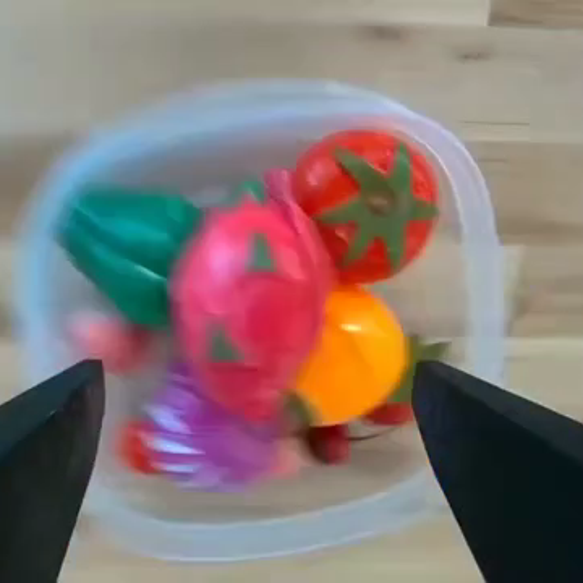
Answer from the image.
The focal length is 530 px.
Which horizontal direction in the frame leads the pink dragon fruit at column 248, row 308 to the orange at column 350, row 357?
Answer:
right
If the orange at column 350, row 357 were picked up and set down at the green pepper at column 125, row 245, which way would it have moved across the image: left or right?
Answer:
left
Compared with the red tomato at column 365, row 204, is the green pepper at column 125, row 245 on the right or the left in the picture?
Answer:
left
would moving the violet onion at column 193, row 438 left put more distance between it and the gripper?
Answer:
yes
